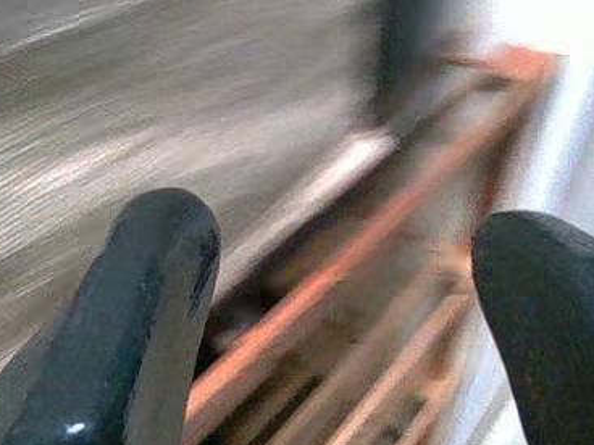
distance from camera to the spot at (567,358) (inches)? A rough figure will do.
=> 3 inches
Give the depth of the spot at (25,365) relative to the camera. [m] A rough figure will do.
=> 0.06 meters
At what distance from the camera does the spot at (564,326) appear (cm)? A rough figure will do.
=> 8 centimeters
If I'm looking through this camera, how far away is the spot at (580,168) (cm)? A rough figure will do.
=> 49 centimeters
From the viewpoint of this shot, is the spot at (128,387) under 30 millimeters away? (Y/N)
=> N
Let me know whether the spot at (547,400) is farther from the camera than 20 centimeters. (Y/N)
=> N
